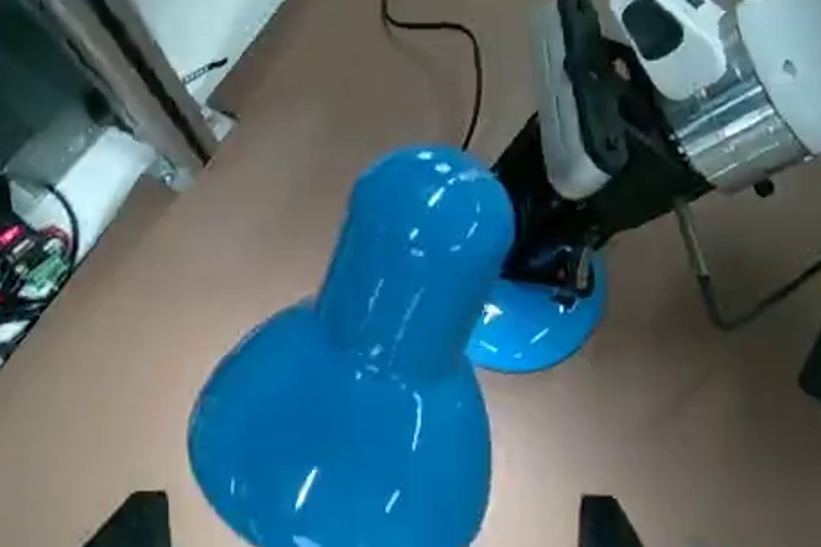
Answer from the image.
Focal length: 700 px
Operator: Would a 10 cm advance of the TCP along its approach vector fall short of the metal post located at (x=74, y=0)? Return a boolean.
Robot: true
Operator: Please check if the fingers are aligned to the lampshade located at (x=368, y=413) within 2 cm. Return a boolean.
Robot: true
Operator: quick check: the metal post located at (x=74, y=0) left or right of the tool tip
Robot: left
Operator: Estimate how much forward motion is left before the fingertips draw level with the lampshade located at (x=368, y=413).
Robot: 5.8 cm
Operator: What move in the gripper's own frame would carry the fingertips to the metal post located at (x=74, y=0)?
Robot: 17.6 cm left / 17.0 cm up / 22.8 cm forward
